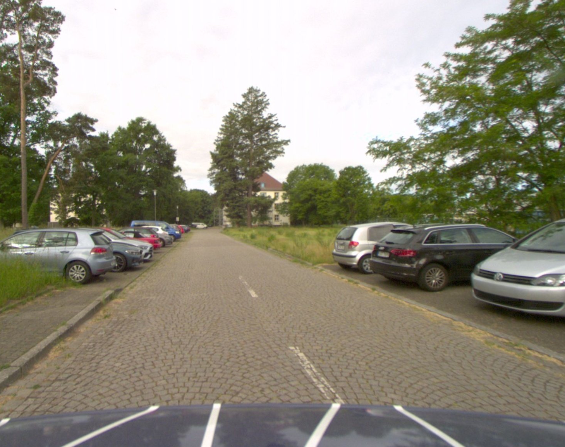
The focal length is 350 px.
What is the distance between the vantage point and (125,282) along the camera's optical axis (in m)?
9.61

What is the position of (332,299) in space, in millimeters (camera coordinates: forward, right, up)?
(7766, 976, -1613)

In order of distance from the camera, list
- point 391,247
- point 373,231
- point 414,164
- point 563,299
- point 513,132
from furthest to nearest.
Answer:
point 414,164 > point 513,132 > point 373,231 > point 391,247 > point 563,299

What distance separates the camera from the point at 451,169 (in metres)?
14.4

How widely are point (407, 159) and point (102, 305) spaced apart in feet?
42.2

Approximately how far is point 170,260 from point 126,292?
7603mm

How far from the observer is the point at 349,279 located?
10783 millimetres

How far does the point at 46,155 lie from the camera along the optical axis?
55.0m

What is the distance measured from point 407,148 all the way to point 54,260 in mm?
12849

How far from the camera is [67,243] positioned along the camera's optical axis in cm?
823

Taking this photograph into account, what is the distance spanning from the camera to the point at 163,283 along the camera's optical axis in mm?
9633

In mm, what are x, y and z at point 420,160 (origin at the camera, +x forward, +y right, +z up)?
(14441, 4958, 2347)

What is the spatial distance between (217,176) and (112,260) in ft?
210

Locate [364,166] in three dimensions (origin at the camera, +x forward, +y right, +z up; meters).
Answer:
(67.55, 14.03, 10.29)

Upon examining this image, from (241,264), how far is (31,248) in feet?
23.9

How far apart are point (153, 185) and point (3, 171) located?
105 feet

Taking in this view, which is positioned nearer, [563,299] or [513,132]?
[563,299]

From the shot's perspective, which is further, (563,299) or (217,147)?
(217,147)

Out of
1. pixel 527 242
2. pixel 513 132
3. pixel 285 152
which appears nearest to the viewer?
pixel 527 242

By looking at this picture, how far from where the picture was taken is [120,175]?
64335 mm

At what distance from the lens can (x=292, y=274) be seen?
11330mm

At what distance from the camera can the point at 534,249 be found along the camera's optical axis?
23.8 ft
